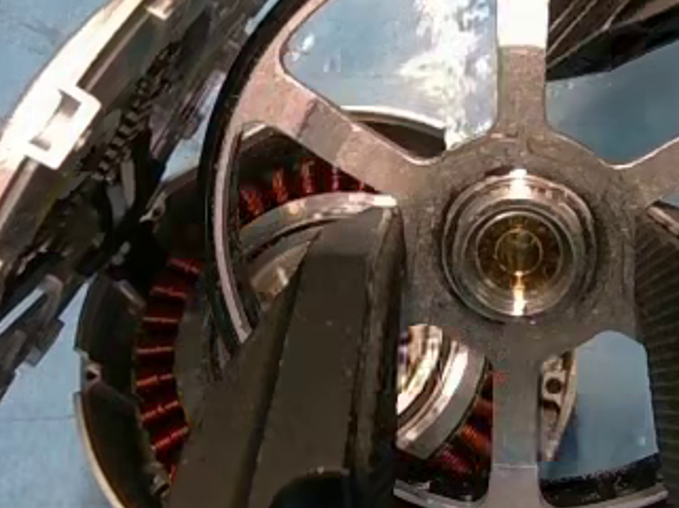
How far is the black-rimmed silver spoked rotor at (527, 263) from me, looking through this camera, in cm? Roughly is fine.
10 cm
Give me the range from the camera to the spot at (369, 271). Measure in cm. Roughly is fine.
8 cm
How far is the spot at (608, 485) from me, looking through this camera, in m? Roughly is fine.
0.12 m
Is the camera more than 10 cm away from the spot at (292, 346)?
nope
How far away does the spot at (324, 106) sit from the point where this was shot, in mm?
110 mm
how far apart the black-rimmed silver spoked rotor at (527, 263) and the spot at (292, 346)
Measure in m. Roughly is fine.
0.04 m
